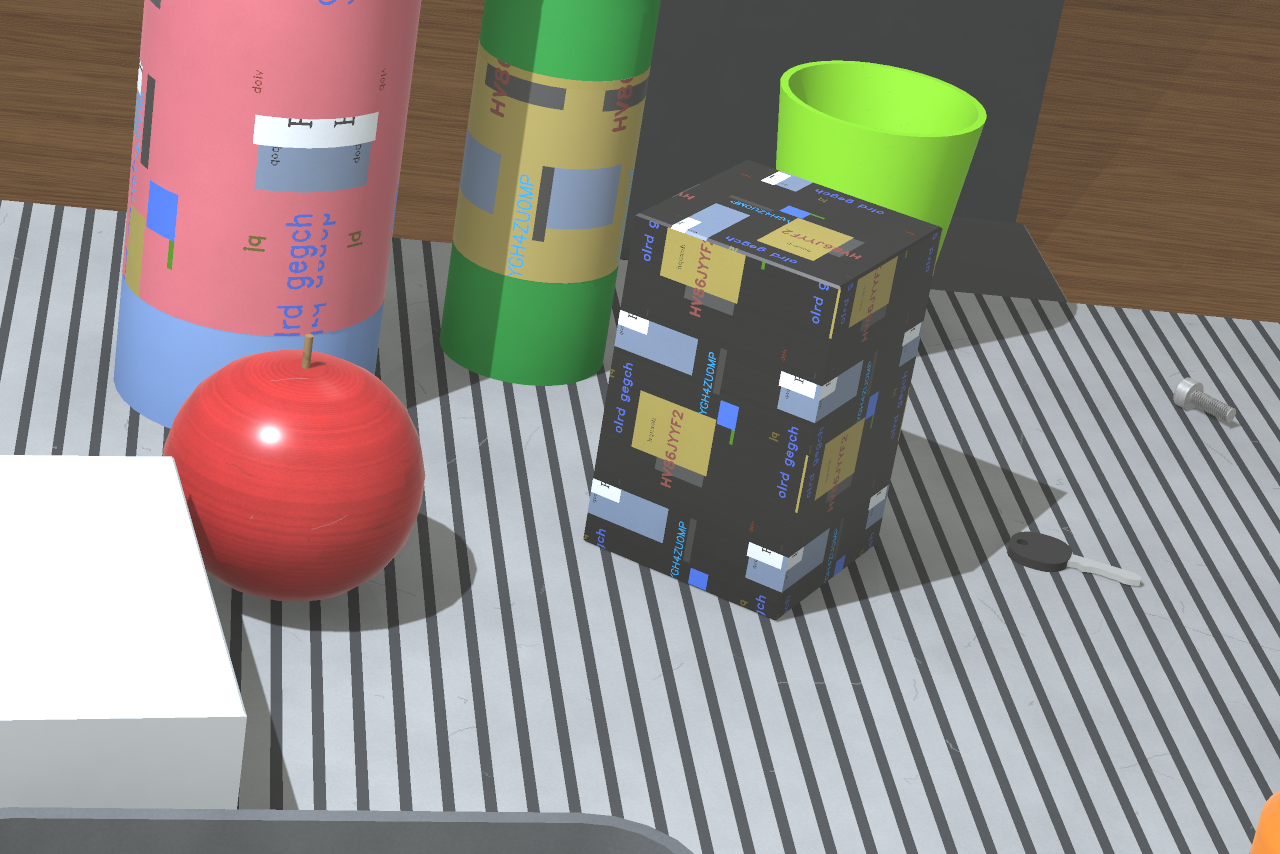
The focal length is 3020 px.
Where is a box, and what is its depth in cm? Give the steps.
Position in the image: (759, 384)
Endpoints: (711, 593), (798, 177)
Span in pixels = sqrt((798 - 711)**2 + (593 - 177)**2) = 425 px
Actual span ~ 13.6 cm
Distance = focal length * actual span / span in pixels = 3020 * 13.6 / 425 = 96.6 cm
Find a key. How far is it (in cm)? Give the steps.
Position in the image: (1060, 557)
Endpoints: (1008, 544), (1140, 577)
Span in pixels = sqrt((1140 - 1008)**2 + (577 - 544)**2) = 136 px
Actual span ~ 4.5 cm
Distance = focal length * actual span / span in pixels = 3020 * 4.5 / 136 = 99.9 cm
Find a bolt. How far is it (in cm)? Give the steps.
Position in the image: (1195, 397)
Endpoints: (1176, 387), (1234, 416)
Span in pixels = sqrt((1234 - 1176)**2 + (416 - 387)**2) = 65 px
Actual span ~ 2.5 cm
Distance = focal length * actual span / span in pixels = 3020 * 2.5 / 65 = 116.2 cm
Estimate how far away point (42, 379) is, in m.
1.017
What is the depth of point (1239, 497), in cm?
107.5
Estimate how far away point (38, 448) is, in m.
0.972
